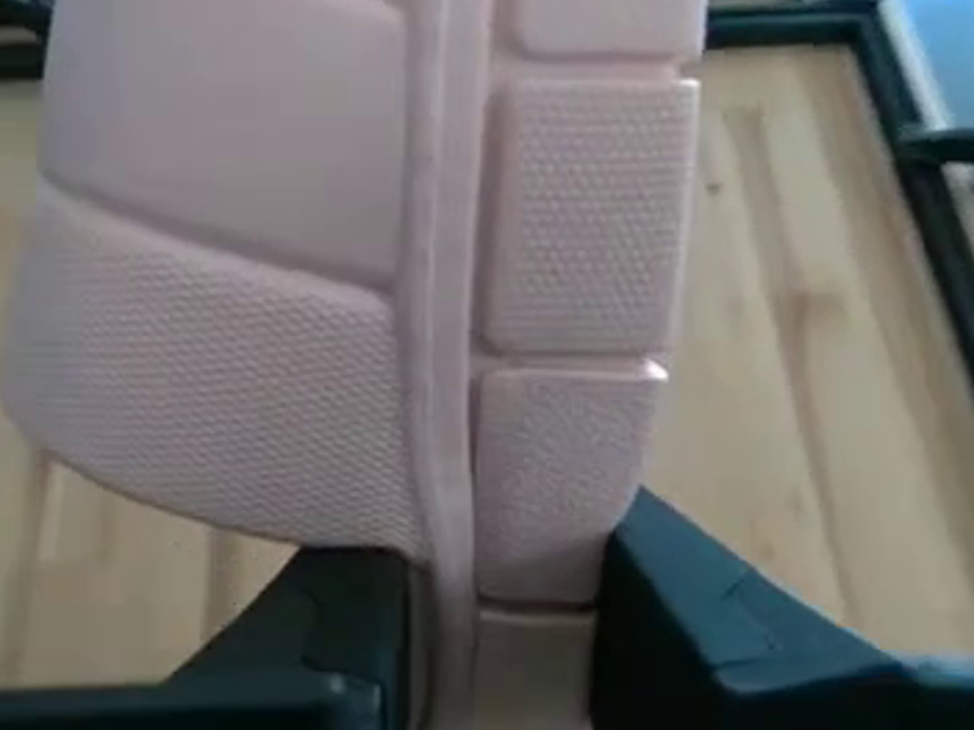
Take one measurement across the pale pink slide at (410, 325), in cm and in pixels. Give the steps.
Real span ~ 6.0 cm
Endpoints: (21, 265), (658, 364)
Span in pixels = sqrt((658 - 21)**2 + (364 - 265)**2) = 645 px
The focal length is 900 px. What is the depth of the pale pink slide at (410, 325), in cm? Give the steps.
Depth = focal length * real span / span in pixels = 900 * 6.0 / 645 = 8.4 cm
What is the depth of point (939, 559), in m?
0.442
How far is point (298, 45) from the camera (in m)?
0.076
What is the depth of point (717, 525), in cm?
45.4
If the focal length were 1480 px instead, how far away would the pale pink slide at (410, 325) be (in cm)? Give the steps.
Depth = focal length * real span / span in pixels = 1480 * 6.0 / 645 = 13.8 cm
